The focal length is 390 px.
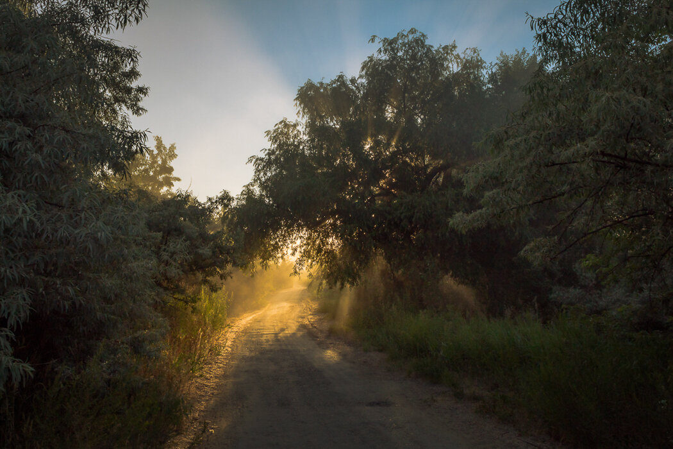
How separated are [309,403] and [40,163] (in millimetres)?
5182

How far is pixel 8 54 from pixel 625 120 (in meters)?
6.84

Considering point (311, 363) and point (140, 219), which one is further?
point (311, 363)

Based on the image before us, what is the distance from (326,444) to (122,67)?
7.49m

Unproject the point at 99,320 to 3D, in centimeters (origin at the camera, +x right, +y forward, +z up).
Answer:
(-307, 507, -124)

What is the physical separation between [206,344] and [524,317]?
8837 millimetres

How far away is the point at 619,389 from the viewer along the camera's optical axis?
4773mm

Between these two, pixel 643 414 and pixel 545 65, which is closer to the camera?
pixel 643 414

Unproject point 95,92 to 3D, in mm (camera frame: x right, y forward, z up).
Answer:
(-3432, 5574, 1878)

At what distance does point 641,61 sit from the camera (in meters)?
4.48

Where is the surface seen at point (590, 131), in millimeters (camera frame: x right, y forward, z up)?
(3189, 4906, 1170)

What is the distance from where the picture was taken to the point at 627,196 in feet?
19.2

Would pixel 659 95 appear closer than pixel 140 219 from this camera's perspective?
Yes

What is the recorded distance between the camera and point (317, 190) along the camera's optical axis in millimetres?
12812

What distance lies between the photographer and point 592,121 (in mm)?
4672

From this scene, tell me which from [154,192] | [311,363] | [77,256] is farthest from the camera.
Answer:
[154,192]

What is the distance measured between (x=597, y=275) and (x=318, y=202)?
8.10 metres

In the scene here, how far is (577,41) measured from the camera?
5438 mm

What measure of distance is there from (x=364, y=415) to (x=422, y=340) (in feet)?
12.7

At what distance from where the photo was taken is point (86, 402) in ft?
12.7

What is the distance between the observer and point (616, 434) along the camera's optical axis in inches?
172

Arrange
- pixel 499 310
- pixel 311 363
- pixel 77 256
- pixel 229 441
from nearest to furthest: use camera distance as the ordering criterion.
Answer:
pixel 77 256 → pixel 229 441 → pixel 311 363 → pixel 499 310

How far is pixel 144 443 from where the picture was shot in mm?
4438
